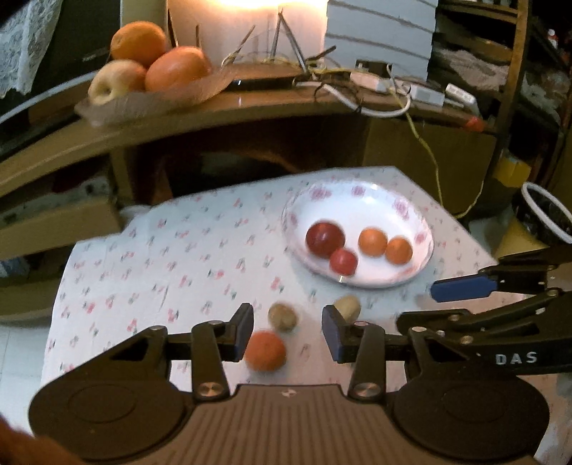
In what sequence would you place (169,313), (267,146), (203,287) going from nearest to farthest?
(169,313)
(203,287)
(267,146)

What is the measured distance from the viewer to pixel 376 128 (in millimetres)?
417

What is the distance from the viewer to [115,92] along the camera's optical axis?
0.23m

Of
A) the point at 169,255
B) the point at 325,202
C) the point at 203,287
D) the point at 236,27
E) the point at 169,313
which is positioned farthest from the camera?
the point at 236,27

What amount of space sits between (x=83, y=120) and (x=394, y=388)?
24.43 inches

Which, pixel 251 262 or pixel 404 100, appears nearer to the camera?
pixel 251 262

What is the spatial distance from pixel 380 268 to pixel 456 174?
0.45 meters

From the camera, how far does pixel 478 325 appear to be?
0.10m

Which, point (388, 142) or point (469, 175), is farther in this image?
point (469, 175)

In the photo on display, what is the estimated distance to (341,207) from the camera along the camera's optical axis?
1.163 feet

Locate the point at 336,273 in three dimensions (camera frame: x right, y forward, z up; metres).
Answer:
(0.049, 0.263, -0.026)

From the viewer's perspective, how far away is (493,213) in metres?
0.85

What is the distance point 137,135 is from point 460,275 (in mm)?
440

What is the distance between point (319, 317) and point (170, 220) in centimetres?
23.7

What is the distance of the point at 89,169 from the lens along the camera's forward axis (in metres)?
0.32

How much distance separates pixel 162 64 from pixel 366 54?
0.63 metres

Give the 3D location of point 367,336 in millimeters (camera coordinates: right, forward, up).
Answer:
(31, 95, -34)

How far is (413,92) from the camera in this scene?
1.640 feet

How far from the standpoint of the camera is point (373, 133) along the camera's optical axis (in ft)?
1.39

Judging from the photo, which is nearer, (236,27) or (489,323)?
(489,323)

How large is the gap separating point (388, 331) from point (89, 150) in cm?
39.9

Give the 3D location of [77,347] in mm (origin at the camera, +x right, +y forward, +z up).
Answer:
(-217, 195, -103)

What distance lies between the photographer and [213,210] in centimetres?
36.1
